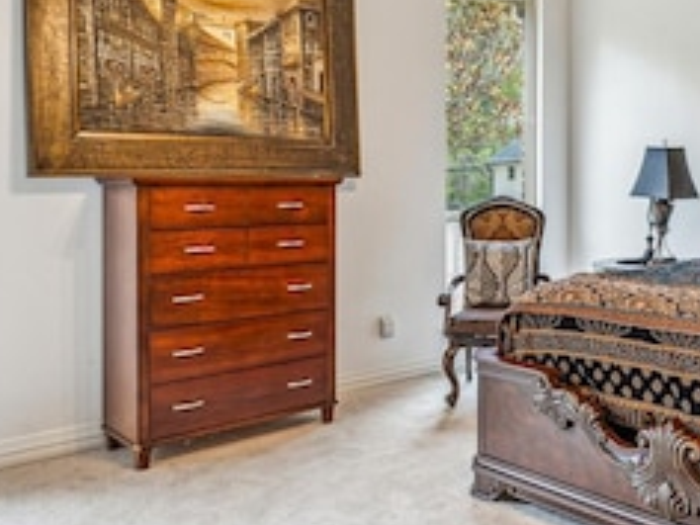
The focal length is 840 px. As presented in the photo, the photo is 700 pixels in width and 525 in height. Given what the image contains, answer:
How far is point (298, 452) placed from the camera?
385 cm

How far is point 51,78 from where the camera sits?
3.87 metres

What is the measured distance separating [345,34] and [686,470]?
10.0ft

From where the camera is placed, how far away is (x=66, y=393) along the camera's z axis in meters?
4.11

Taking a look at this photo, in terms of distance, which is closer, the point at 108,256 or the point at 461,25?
the point at 108,256

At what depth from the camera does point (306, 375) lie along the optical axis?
13.6 ft

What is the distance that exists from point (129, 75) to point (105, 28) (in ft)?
0.73

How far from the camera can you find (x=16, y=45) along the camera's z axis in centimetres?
387

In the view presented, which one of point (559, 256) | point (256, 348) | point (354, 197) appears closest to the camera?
point (256, 348)

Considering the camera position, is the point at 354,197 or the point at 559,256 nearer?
the point at 354,197

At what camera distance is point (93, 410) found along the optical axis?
4.17 meters

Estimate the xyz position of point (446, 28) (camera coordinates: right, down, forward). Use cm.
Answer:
(60, -145, 510)

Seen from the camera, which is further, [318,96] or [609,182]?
[609,182]

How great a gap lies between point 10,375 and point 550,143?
133 inches

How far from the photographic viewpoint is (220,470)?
371cm

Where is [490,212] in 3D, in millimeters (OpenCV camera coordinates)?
(827, -294, 4805)

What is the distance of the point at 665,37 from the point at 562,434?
124 inches

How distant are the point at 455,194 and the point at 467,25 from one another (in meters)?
1.10

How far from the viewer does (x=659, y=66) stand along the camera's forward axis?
497 centimetres

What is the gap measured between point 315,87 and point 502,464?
232 cm

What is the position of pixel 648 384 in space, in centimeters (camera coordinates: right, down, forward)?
(95, 39, 259)

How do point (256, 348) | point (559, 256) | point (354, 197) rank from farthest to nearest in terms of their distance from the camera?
point (559, 256) → point (354, 197) → point (256, 348)
